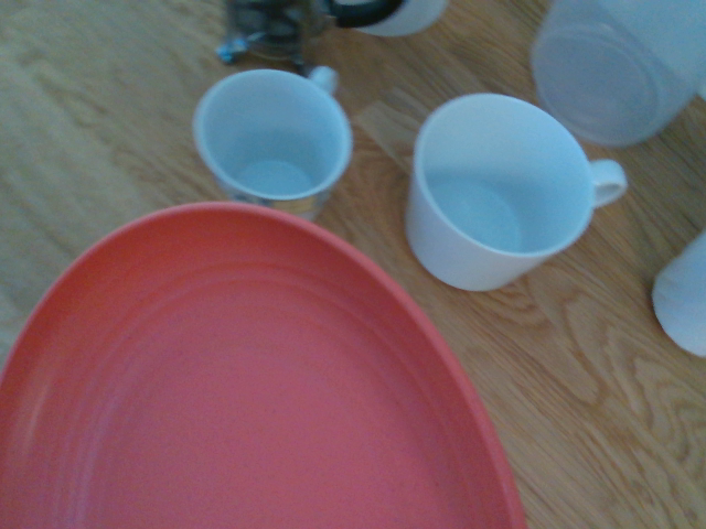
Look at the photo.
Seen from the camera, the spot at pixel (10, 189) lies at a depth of 0.415 m.
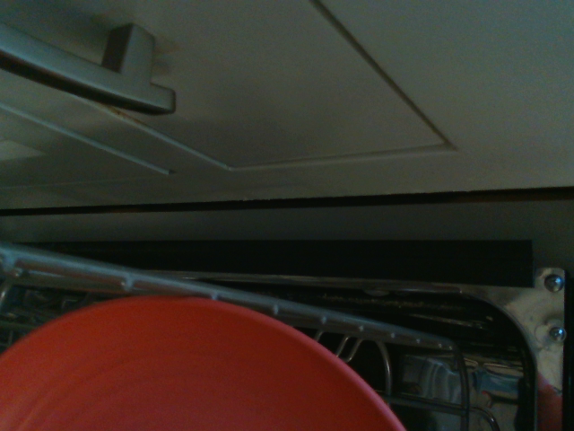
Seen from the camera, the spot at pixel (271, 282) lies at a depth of 0.395 m.
